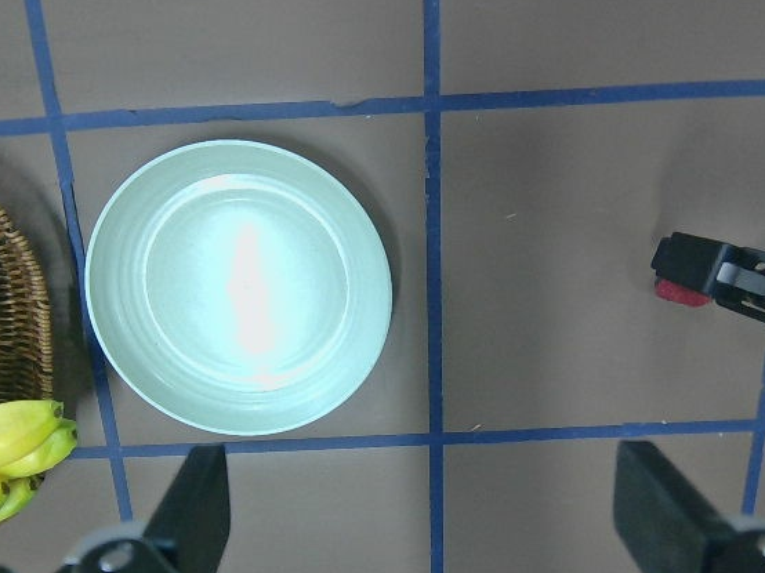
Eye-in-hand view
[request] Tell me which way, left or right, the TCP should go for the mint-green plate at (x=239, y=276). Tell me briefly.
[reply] Left, no doubt.
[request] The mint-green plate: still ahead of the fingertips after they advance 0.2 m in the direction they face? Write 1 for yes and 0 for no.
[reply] 1
